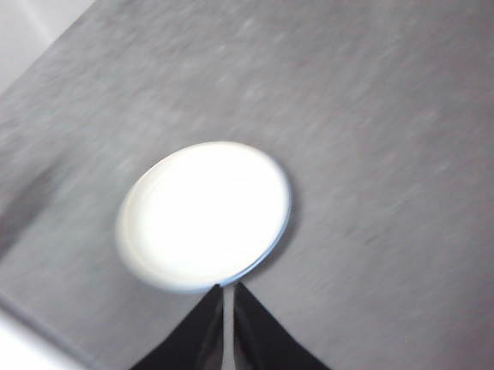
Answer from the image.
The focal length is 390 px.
Query: How wide does the white plate at (203,216) measure?
Options: 8.8 in | 14.2 in
Result: 8.8 in
